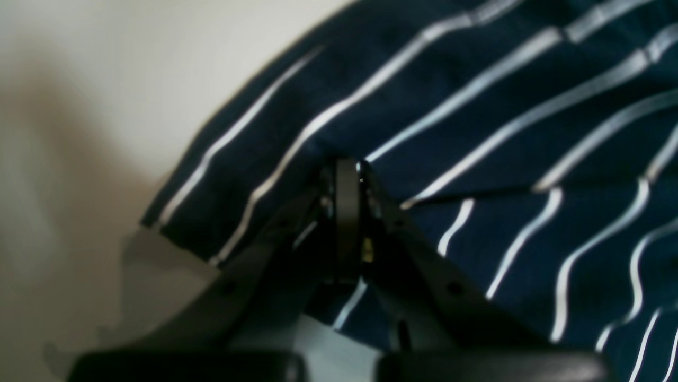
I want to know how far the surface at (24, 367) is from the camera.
4.6 inches
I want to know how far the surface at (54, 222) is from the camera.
4.6 inches
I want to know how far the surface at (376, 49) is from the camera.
4.7 inches
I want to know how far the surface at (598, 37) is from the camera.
4.9 inches
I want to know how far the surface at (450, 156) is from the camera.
5.3 inches
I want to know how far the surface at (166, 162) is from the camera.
4.5 inches
